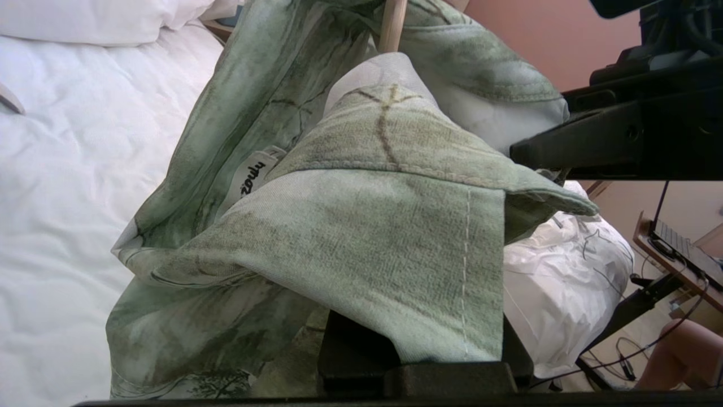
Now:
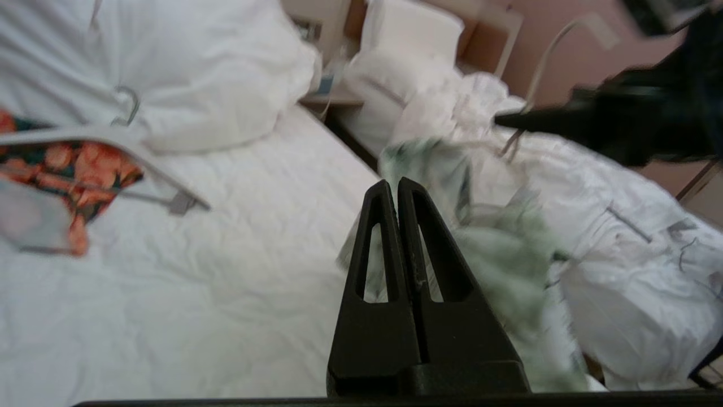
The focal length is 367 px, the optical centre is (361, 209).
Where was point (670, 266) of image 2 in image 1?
[575, 253]
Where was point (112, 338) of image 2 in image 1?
out of view
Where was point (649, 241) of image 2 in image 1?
[561, 227]
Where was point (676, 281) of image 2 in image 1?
[579, 267]
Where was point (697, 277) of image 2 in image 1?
[596, 265]
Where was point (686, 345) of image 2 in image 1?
[580, 330]
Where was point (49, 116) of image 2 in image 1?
out of view
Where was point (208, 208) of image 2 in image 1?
[14, 110]
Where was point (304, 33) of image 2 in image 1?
out of view
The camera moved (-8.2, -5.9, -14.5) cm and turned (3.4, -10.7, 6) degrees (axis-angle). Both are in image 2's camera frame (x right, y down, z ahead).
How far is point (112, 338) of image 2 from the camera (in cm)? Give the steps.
Same point in image 1: out of view, so can't triangulate
Depth by eye ~ 47.9 cm
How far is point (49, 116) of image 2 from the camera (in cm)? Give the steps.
Same point in image 1: out of view, so can't triangulate
Depth by eye ~ 70.6 cm
